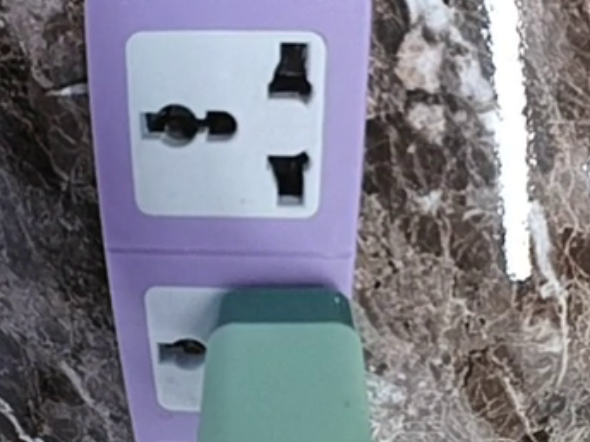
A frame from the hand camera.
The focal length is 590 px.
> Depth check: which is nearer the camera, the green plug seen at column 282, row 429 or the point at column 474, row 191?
the green plug seen at column 282, row 429
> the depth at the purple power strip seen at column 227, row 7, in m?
Depth: 0.090 meters.
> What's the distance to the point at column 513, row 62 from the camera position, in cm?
12.5 centimeters, roughly.
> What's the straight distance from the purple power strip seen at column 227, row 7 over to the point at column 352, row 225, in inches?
Roughly 1.8 inches.
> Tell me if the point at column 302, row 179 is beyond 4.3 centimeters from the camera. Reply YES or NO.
YES
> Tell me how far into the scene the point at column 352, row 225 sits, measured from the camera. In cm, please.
Its depth is about 10.8 centimeters.
